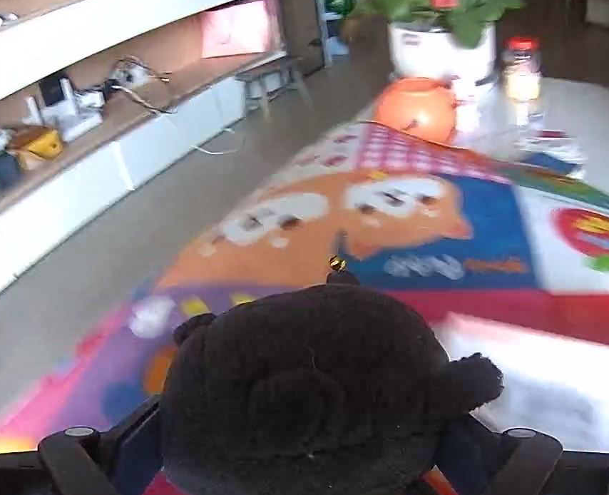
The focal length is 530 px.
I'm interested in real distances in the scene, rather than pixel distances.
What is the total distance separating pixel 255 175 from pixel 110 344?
1489mm

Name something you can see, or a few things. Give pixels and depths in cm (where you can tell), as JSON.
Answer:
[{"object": "orange bowl", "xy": [416, 107], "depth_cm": 87.2}, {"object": "black plush toy", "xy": [299, 404]}]

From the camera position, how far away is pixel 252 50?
2.435 meters

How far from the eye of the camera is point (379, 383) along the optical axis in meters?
0.099

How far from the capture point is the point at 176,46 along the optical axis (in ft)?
7.542

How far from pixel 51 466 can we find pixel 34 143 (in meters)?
1.834

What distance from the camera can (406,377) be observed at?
0.100 metres

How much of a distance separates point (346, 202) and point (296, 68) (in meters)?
2.185

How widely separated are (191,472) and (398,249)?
0.410 m

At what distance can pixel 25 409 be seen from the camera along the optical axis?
398mm

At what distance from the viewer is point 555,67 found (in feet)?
8.172

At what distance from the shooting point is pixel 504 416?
1.056 feet

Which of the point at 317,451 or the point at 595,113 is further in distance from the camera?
the point at 595,113

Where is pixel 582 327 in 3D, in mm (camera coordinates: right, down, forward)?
(223, 62, 382)

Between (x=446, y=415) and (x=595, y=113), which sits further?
(x=595, y=113)

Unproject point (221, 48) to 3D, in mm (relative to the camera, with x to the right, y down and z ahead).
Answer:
(-397, -963, 2430)

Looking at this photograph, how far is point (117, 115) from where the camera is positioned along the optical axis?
6.361 feet

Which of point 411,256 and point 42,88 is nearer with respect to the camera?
point 411,256
